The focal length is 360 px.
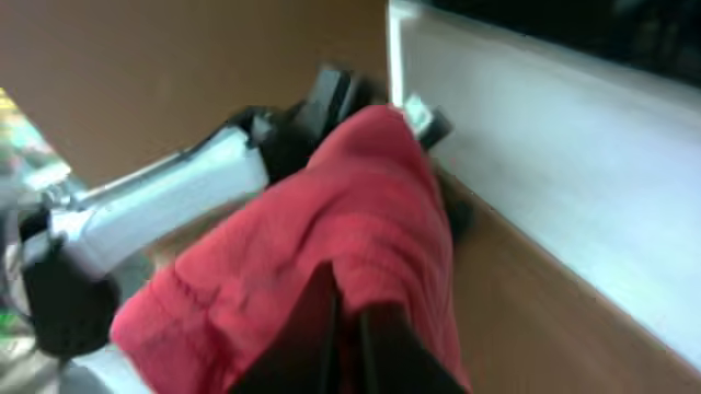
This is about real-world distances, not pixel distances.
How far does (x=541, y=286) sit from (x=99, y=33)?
1.070 meters

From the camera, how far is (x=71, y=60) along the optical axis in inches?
29.53

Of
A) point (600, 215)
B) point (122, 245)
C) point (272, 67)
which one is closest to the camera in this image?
point (122, 245)

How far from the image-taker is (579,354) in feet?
2.034

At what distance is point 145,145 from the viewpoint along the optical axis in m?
0.880

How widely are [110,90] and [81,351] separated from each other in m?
0.683

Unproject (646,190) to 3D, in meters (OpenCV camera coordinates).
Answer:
(0.455, -0.007, 0.534)

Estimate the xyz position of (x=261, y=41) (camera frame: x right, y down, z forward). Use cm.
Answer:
(-21.6, -38.9, 88.9)

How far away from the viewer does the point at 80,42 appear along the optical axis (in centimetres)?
74.3

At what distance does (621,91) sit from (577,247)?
0.316 m

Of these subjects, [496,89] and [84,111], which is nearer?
[496,89]

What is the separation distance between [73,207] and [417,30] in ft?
2.731

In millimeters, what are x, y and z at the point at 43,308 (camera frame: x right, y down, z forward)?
(-249, 92, 288)

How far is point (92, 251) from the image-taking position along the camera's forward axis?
0.299 meters

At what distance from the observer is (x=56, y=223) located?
11.75 inches

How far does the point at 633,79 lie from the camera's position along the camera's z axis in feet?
1.661

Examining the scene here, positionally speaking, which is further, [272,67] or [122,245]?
[272,67]

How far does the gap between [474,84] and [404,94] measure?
30.3cm

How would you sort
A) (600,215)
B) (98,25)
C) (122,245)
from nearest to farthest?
1. (122,245)
2. (600,215)
3. (98,25)

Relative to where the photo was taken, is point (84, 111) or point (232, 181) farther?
point (84, 111)

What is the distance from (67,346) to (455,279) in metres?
0.657

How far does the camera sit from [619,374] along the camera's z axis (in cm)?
58.8

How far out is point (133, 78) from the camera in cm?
81.1
